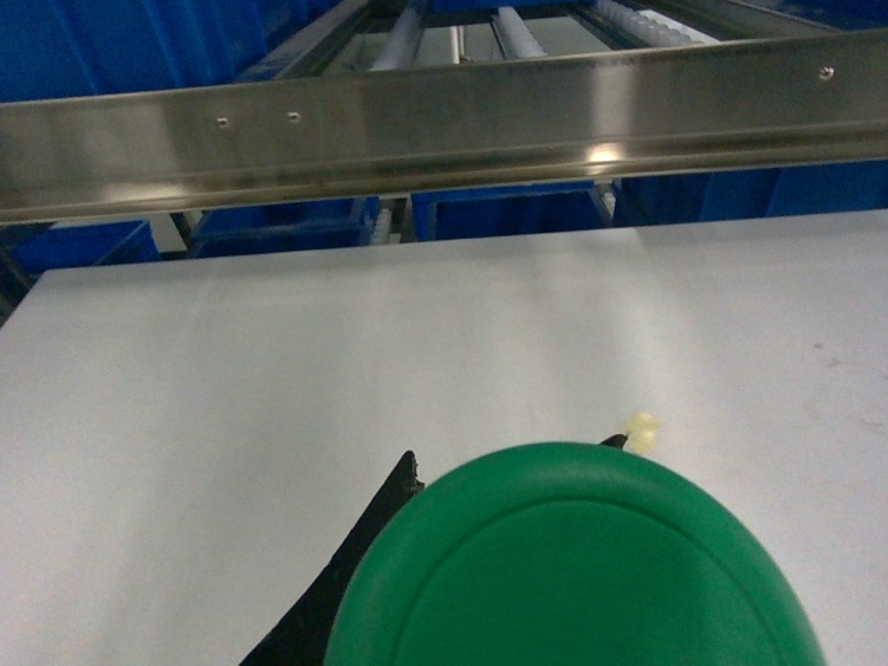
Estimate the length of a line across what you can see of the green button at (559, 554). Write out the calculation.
Physical size ~ 5.5 cm
Opposite edges: (365, 554), (767, 554)
Size in pixels = 767 - 365 = 402 px
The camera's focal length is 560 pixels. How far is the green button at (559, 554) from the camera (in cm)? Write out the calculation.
Depth = focal length * physical size / size in pixels = 560 * 5.5 / 402 = 7.7 cm
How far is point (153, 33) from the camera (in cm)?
40.6
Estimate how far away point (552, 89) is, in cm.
42.1
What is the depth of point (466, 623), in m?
0.068
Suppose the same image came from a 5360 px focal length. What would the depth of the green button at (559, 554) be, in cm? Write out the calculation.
Depth = focal length * physical size / size in pixels = 5360 * 5.5 / 402 = 73.3 cm
